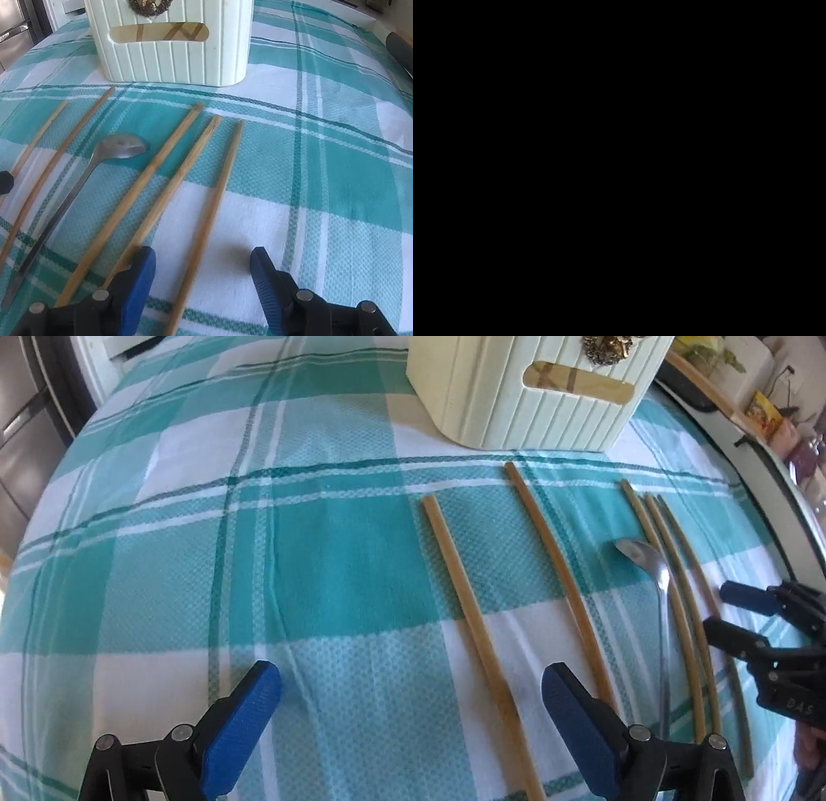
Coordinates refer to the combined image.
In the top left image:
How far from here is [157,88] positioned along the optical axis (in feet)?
0.698

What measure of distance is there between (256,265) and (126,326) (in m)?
0.068

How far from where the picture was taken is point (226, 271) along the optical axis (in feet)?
0.374

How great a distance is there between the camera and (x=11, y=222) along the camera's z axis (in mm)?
127

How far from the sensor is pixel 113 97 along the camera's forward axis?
207 millimetres

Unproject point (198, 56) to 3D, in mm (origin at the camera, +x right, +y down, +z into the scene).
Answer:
(-7, -101, 187)

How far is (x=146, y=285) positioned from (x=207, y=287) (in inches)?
1.35

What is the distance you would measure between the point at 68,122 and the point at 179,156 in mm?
126

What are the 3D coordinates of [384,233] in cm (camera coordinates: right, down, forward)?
(12.9, 4.3, 12.1)

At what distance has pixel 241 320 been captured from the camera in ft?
0.320

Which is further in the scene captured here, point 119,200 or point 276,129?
point 276,129

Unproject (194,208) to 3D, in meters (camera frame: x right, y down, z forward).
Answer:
(-0.007, 0.025, 0.137)

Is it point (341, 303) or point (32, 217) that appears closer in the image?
point (341, 303)

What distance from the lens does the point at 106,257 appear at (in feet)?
0.383

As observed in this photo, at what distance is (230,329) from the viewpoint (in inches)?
3.73

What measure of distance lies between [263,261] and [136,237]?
0.240 ft

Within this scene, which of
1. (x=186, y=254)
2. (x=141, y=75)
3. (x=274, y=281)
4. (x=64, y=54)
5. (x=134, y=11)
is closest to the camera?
(x=274, y=281)

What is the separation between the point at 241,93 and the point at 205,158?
3.34 inches

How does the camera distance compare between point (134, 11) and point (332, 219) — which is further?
point (134, 11)

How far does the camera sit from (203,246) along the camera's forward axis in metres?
0.122

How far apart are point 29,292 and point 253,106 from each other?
0.753 feet

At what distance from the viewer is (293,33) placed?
32.2 centimetres

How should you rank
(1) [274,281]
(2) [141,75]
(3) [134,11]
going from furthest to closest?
(2) [141,75] > (3) [134,11] > (1) [274,281]
